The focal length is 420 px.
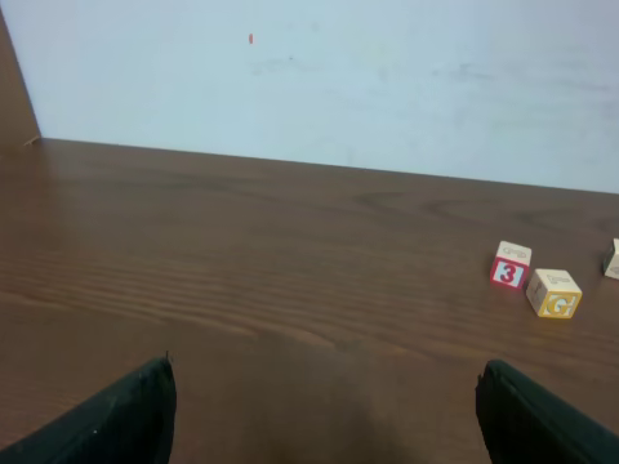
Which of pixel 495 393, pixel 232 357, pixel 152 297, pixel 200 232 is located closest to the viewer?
pixel 495 393

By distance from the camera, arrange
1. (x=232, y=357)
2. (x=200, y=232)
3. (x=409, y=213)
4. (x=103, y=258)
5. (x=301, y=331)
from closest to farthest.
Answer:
(x=232, y=357)
(x=301, y=331)
(x=103, y=258)
(x=200, y=232)
(x=409, y=213)

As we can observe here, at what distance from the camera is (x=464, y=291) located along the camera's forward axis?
0.376 metres

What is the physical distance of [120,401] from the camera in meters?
0.074

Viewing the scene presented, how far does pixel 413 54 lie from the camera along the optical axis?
1.699ft

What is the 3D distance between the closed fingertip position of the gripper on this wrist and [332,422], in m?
0.190

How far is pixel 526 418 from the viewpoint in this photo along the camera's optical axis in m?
0.072

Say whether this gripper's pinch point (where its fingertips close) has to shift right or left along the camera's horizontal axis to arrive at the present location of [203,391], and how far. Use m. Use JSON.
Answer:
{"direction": "left", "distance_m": 0.075}

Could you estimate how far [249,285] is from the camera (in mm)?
380

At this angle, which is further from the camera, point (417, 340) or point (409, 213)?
point (409, 213)

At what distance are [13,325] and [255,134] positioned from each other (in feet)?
1.260

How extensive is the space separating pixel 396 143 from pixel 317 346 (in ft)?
1.157

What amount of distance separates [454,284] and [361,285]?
8.8 cm

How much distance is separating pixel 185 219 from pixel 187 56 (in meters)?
0.248

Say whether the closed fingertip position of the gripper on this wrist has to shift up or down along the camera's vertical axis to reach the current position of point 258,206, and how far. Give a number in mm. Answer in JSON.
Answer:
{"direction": "up", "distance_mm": 64}

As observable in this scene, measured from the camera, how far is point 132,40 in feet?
1.910

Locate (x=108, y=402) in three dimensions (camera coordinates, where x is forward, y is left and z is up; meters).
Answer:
(0.072, 0.034, -0.029)

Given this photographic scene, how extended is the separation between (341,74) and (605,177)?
0.384 m

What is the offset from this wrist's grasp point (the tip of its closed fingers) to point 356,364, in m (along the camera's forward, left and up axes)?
(0.210, -0.031, -0.063)

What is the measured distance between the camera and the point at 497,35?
1.607ft

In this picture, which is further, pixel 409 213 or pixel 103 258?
pixel 409 213

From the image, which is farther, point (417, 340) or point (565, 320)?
point (565, 320)

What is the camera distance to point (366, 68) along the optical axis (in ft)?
1.763

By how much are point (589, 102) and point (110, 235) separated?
588mm

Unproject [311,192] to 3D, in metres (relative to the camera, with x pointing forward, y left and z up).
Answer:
(0.539, -0.003, 0.050)

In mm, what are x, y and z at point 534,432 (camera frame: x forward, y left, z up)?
(70, -39, -35)

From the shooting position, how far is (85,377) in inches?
11.49
